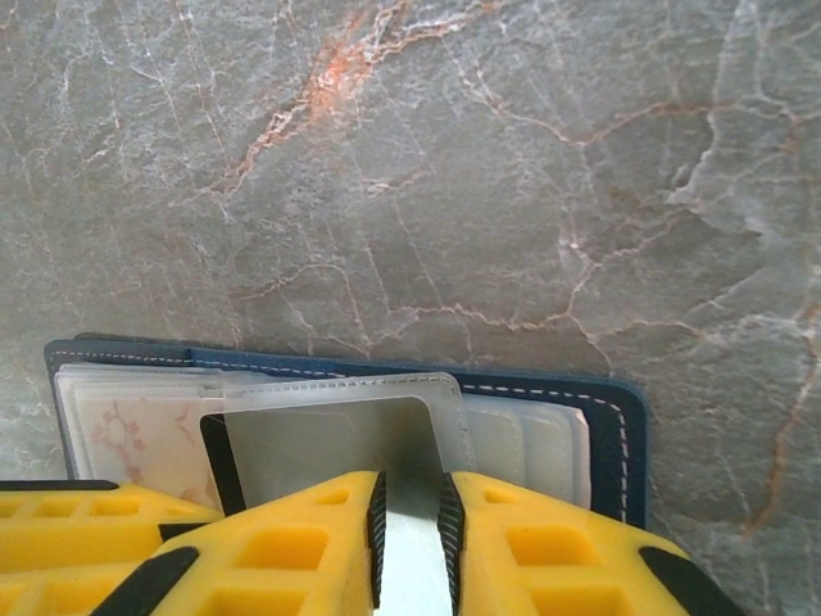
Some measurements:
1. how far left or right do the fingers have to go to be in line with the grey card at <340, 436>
1.5 centimeters left
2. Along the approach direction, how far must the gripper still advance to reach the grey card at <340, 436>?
1.0 centimeters
